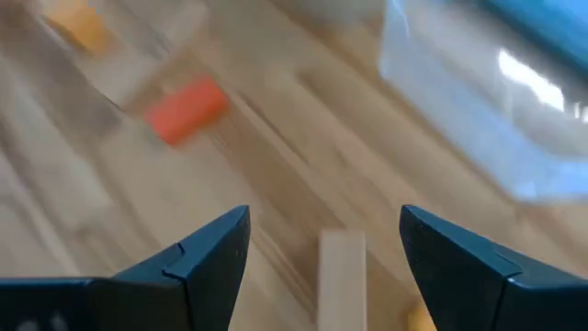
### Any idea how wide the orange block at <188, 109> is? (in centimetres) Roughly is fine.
3 cm.

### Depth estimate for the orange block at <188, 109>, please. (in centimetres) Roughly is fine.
25 cm.

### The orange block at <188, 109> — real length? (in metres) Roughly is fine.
0.06 m.

